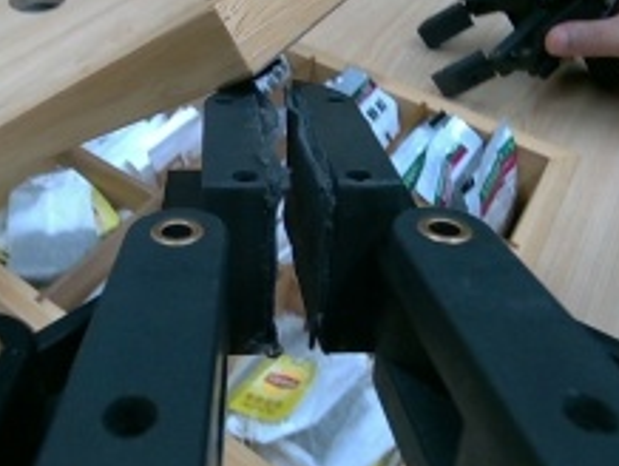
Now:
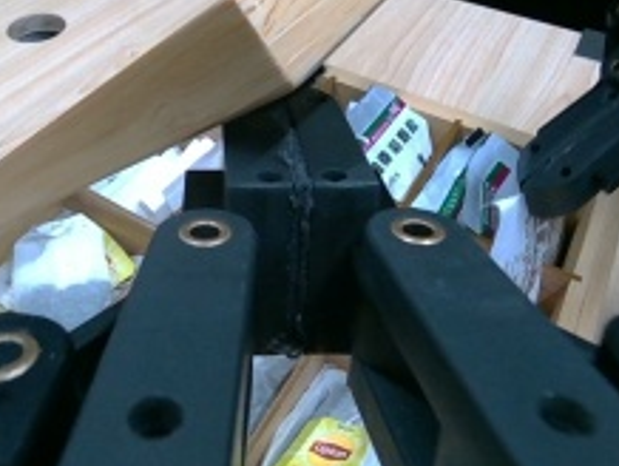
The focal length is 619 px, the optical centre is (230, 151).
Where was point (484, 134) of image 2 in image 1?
[446, 117]
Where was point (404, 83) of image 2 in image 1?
[385, 69]
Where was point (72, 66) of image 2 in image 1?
[71, 37]
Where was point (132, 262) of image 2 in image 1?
[116, 215]
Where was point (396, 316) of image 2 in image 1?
on the gripper
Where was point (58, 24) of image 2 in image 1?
out of view
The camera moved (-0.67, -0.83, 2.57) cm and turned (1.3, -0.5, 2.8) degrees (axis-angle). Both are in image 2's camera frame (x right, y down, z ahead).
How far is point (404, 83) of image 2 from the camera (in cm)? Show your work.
Match in image 1: (385, 69)
Lens distortion: small
Without the rotation = (385, 69) rotated by (-1.3, 0.5, -2.8) degrees = (386, 75)
Shift in x = 386 − 404 = -18 px
Pixels from centre = 386 − 230 = 156 px
Depth = (focal length × move right − pixels from centre × move ahead) / shift = (619 × (-0.67) − 156 × 2.57) / (-18) = (-414.73 − 400.92) / (-18) = -815.65 / (-18) = 45.3 cm
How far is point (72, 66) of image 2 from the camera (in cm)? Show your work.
Match in image 1: (71, 37)
Lens distortion: small
Without the rotation = (71, 37) rotated by (-1.3, 0.5, -2.8) degrees = (72, 59)
Shift in y = 59 − 66 = -7 px, too small to triangulate
Depth ≈ 48.2 cm
